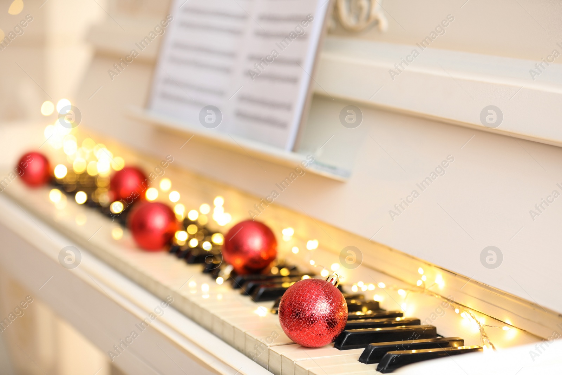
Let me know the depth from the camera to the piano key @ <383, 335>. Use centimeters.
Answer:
Roughly 69.0 centimeters.
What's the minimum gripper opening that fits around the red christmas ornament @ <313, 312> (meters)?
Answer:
Roughly 0.060 meters.
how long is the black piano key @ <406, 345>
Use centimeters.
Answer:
Roughly 8.8 centimeters.
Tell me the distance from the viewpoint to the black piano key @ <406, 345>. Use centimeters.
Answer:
Roughly 66.3 centimeters.
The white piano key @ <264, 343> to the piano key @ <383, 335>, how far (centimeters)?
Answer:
Roughly 10.6 centimeters.
